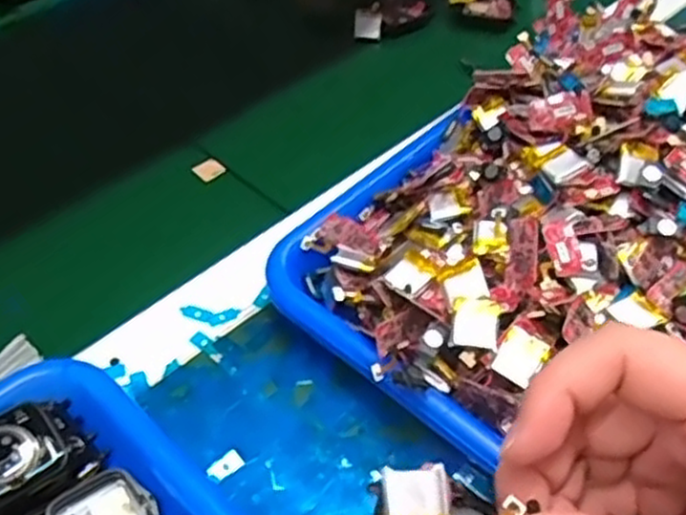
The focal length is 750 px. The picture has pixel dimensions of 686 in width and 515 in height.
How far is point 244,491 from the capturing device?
326 mm

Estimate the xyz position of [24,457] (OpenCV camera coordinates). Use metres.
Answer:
(-0.127, 0.080, 0.306)

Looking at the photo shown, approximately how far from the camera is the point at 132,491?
0.317m

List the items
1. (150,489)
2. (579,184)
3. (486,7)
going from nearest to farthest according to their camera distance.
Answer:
(150,489)
(579,184)
(486,7)

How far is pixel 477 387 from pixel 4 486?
0.193 m

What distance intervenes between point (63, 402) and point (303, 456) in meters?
0.108

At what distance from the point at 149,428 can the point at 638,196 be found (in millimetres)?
243

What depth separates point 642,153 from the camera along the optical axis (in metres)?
0.349

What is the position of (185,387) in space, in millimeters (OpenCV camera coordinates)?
(-75, 63, 365)

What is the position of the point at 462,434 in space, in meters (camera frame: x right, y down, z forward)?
(0.051, 0.075, 0.312)

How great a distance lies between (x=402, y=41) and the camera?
0.561m

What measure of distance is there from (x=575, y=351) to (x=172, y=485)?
0.614ft

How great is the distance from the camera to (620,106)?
37.1 centimetres

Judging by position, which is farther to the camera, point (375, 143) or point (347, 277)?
point (375, 143)

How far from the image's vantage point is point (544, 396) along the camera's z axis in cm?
19.4

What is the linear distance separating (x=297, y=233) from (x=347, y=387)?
0.082 m

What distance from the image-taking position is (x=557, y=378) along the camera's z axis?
0.635 feet

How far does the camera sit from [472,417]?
0.315 m

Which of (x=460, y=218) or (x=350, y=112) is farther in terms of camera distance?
(x=350, y=112)

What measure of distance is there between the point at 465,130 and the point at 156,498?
0.244 metres

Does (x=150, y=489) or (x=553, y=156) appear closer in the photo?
(x=150, y=489)

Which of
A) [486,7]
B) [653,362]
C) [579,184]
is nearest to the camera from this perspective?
[653,362]

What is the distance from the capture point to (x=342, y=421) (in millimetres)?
353
